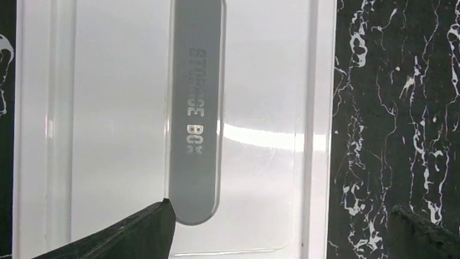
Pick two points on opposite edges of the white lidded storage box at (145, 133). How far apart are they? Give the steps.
Actual span ~ 21.1 cm
Endpoints: (15, 131), (330, 137)
Apparent span = sqrt((330 - 15)**2 + (137 - 131)**2) = 315 px
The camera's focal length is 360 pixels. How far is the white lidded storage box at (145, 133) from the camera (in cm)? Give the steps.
Distance = focal length * actual span / apparent span = 360 * 21.1 / 315 = 24.1 cm
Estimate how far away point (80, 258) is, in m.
0.087
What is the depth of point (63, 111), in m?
0.221
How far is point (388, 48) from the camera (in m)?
0.477
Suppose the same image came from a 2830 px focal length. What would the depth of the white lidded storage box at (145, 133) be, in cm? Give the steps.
Distance = focal length * actual span / apparent span = 2830 * 21.1 / 315 = 189.6 cm
